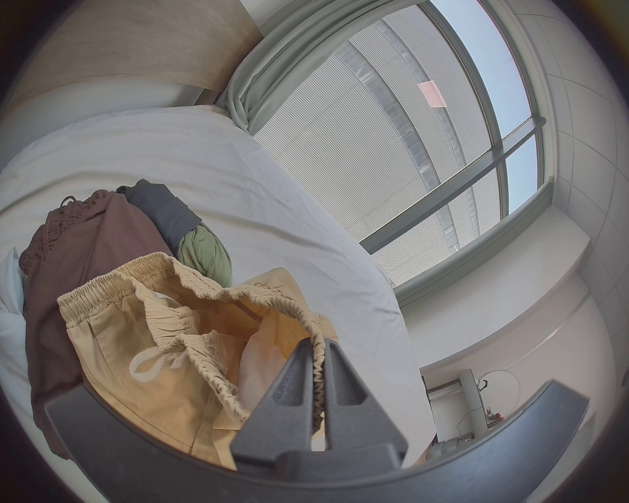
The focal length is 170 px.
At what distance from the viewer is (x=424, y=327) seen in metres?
1.693

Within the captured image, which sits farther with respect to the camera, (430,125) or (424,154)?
(424,154)

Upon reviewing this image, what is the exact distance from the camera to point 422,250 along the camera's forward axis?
1556mm

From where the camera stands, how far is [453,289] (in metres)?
1.649

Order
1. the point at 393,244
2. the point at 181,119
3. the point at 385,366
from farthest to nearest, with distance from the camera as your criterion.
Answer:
the point at 393,244, the point at 385,366, the point at 181,119

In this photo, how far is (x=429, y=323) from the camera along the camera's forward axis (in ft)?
5.474

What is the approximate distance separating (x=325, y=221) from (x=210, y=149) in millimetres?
705

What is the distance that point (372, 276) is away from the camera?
44.99 inches

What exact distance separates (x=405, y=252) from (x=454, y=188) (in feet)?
2.480

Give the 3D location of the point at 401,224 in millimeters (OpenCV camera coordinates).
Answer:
(760, -236, 1373)

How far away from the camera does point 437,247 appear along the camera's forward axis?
1531 mm

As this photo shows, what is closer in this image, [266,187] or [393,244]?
[266,187]

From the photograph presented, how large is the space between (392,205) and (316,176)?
0.697 metres

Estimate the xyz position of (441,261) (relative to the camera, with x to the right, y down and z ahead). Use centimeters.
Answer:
(142.8, 10.8, 162.6)

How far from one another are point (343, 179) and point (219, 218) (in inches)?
41.38

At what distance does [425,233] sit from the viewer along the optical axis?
1427 millimetres

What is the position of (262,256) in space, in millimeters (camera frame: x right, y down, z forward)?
(-132, 12, 427)

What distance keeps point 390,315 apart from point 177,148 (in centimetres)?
130.8

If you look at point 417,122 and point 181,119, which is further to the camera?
point 417,122

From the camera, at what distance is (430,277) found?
1.620 m

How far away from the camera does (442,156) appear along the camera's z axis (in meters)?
1.057

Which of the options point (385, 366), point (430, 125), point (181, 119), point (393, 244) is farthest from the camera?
point (393, 244)

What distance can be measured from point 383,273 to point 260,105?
5.199 feet
